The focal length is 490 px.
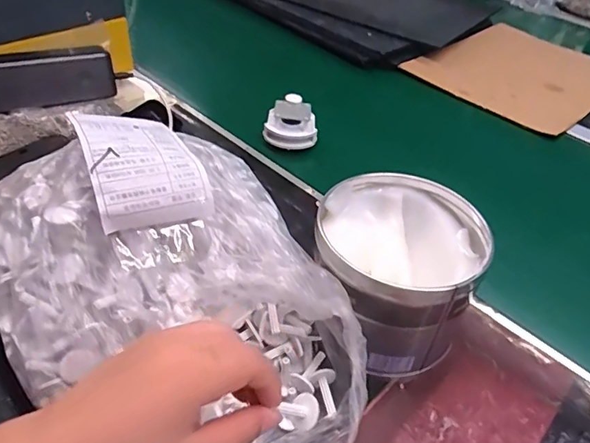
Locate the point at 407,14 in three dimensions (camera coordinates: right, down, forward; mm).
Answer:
(219, -405, 954)

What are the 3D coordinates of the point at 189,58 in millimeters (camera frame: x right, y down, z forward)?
(-261, -401, 1214)

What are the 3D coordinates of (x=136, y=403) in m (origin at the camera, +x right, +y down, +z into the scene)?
(-0.071, 0.082, 0.221)

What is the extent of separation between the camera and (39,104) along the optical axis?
0.515 m

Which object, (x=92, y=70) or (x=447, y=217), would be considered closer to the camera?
(x=447, y=217)

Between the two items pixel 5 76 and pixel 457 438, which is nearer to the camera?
pixel 457 438

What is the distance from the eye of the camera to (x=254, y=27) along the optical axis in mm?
1094

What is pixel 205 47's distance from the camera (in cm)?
117.7

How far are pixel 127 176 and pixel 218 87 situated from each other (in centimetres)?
91.4

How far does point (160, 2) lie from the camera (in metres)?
1.161

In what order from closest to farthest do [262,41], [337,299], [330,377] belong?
1. [337,299]
2. [330,377]
3. [262,41]

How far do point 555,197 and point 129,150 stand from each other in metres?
0.666

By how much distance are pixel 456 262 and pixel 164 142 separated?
0.237 metres

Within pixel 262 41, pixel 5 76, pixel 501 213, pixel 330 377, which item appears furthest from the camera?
pixel 262 41

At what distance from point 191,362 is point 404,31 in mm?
828

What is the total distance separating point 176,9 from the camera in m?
1.167

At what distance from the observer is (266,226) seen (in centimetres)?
34.8

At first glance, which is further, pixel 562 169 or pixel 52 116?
pixel 562 169

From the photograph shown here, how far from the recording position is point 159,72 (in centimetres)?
126.1

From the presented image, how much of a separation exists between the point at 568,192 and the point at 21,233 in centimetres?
72.7

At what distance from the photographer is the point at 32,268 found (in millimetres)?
315

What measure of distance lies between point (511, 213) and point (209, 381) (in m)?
0.705

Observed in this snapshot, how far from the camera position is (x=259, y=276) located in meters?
0.316
